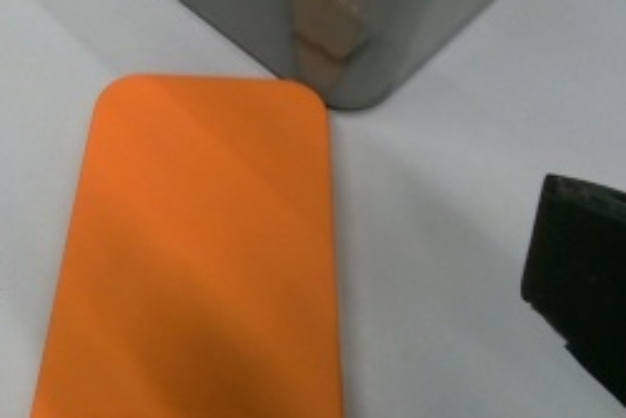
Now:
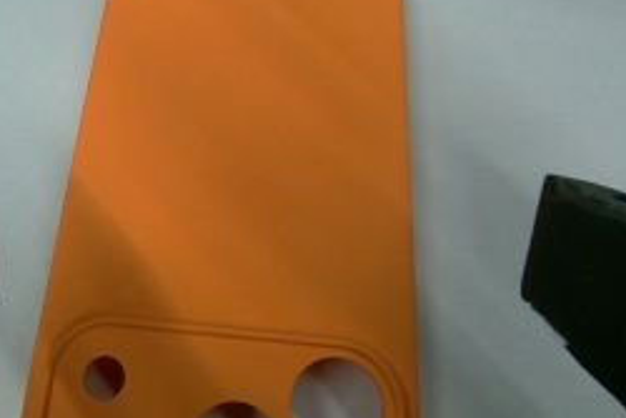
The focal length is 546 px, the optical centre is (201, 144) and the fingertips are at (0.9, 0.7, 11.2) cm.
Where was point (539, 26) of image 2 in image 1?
[446, 158]
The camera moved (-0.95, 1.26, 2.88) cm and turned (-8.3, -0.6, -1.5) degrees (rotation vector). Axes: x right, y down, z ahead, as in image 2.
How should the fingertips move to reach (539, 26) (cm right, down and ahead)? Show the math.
Match in image 1: (446, 158)
Lens distortion: small
Corrected for the turn = (446, 158) rotated by (8.3, 0.6, 1.5) degrees = (455, 85)
Disparity in x = 455 - 539 = -84 px
Pixels from centre = 455 - 201 = 254 px
Depth = (focal length · move right - pixels from centre · move ahead) / disparity = (546 · (-0.95) - 254 · 2.88) / (-84) = (-518.7 - 731.52) / (-84) = -1250.22 / (-84) = 14.9 cm
Right of the camera = (x - centre x) · depth / focal length = (539 - 201) · 14.9 / 546 = 9.2 cm
Down from the camera = (y - centre y) · depth / focal length = (26 - 144) · 14.9 / 546 = -3.2 cm
Offset = (right, down, depth) - fingertips = (9.2, -3.2, 14.9) - (0.9, 0.7, 11.2) = (8.3, -3.9, 3.7) cm
Is that point where the fingertips would close? no
